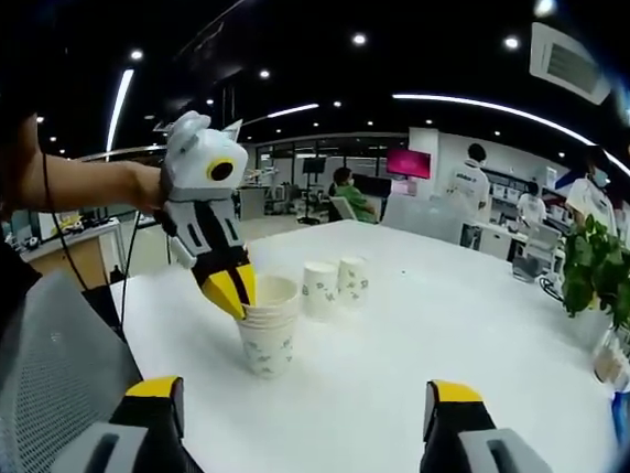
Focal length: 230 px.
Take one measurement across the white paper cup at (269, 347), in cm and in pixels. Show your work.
Real size ≈ 5.4 cm
Opposite edges: (243, 350), (292, 346)
Size in the image = sqrt((292 - 243)^2 + (350 - 346)^2) = 49 px
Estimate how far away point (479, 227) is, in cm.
203.7
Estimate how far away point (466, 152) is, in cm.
350.3
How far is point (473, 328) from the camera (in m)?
0.349
